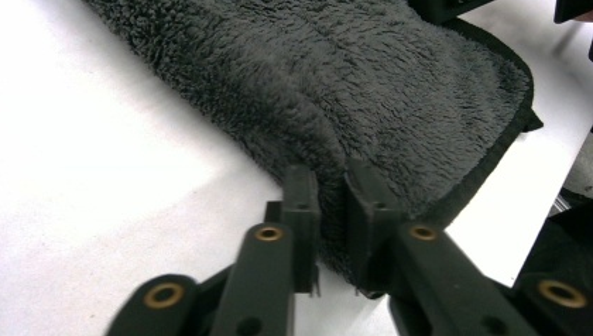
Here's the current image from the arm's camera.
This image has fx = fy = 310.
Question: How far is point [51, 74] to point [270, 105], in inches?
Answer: 3.1 inches or so.

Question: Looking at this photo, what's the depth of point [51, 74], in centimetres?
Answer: 10.5 centimetres.

